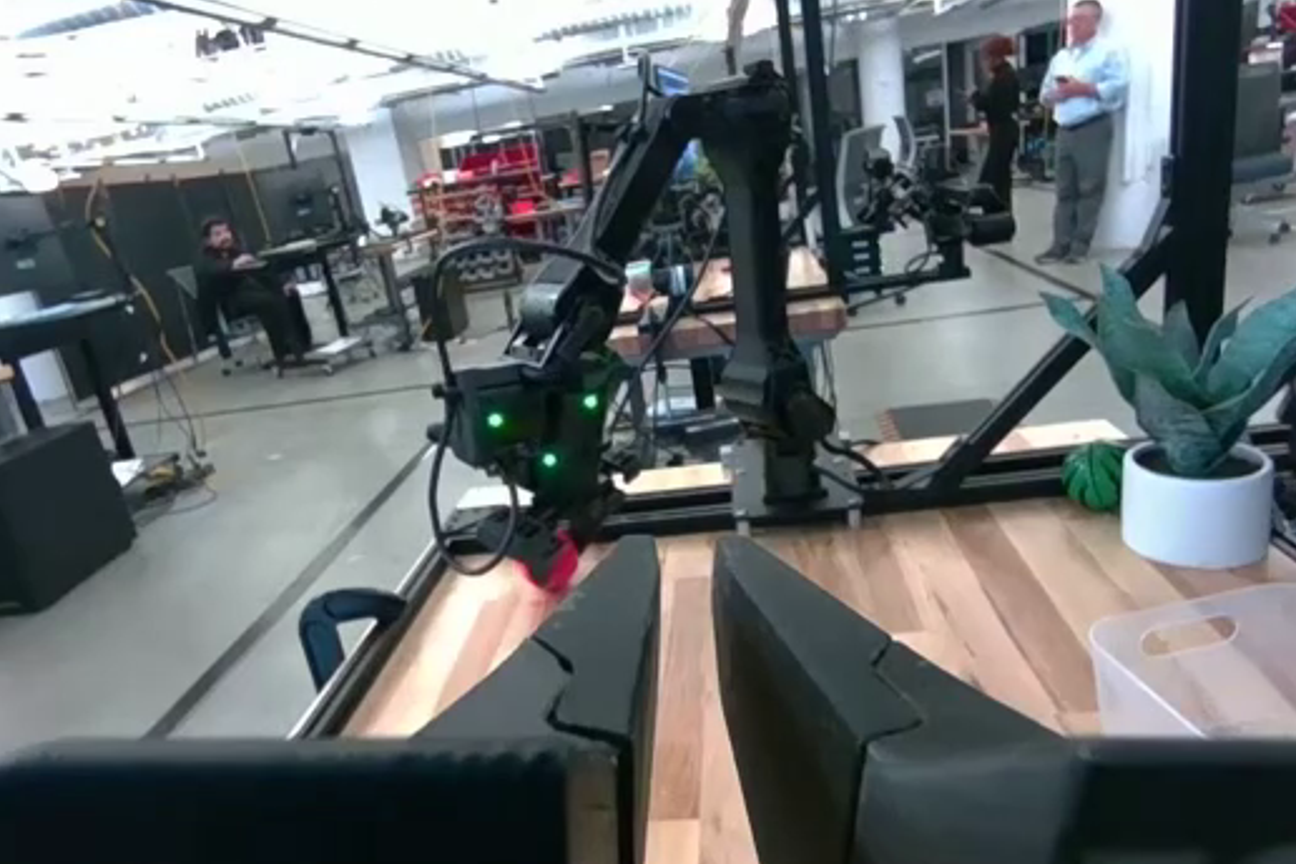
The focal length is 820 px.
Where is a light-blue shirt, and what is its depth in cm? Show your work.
Location: (1088, 64)
Endpoints: (1071, 45), (1098, 113)
Apparent span = sqrt((1098 - 1071)**2 + (113 - 45)**2) = 73 px
Actual span ~ 37.3 cm
Depth = focal length * actual span / apparent span = 820 * 37.3 / 73 = 419.0 cm
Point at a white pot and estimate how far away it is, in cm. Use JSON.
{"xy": [1196, 521], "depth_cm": 59.7}
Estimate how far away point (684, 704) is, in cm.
57.0
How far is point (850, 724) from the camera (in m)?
0.061
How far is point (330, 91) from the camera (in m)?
4.898
